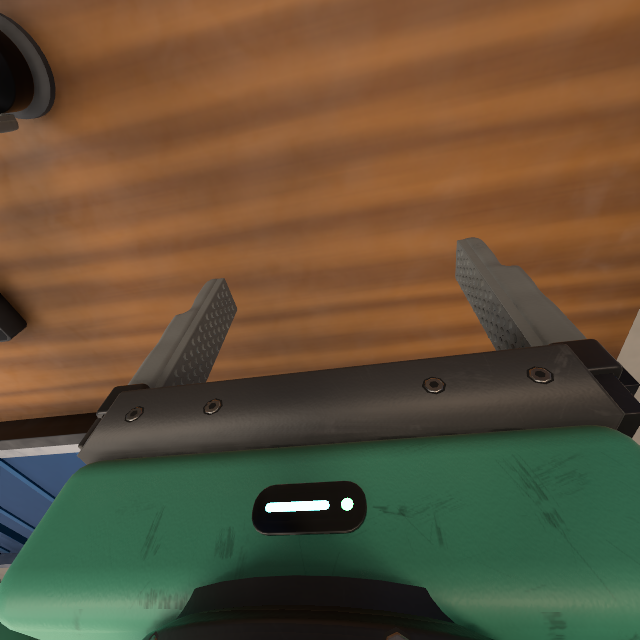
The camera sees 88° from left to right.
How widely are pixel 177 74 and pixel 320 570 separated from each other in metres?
0.327

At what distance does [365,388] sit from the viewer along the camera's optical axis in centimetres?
7.3

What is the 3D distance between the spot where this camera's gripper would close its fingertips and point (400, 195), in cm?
17.9

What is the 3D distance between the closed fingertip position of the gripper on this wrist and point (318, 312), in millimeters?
223

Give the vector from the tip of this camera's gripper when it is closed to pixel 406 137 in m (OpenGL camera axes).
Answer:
(0.063, 0.130, -0.111)

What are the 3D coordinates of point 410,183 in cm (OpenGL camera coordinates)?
(8.1, 12.2, -29.6)

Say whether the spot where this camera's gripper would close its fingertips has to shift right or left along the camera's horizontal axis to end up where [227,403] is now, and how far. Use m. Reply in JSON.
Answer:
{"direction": "left", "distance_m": 0.030}

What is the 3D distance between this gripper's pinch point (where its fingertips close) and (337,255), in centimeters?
18.4

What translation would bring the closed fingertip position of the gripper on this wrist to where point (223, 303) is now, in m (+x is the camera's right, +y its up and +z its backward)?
(-0.055, -0.013, 0.004)

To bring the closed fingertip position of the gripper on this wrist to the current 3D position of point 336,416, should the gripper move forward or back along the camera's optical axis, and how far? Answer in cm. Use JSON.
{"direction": "back", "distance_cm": 9.4}

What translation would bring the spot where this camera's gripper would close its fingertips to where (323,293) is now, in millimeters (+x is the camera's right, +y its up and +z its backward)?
(-5, 9, -206)

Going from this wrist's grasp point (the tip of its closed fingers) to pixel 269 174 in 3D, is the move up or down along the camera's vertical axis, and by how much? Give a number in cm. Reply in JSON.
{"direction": "up", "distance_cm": 10.9}

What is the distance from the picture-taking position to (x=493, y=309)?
113 millimetres

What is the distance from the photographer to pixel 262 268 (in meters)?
0.354

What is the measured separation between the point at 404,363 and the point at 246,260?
298 millimetres

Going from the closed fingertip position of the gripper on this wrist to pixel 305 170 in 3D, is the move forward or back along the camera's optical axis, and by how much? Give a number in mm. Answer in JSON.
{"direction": "forward", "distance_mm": 130}

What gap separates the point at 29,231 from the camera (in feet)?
1.121

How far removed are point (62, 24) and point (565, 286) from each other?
49.3 cm

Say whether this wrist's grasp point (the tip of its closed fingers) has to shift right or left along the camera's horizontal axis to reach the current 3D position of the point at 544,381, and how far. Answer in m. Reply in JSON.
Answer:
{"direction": "right", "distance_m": 0.036}

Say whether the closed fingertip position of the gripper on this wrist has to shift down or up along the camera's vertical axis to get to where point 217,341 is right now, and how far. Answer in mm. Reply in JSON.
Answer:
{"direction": "down", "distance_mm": 31}
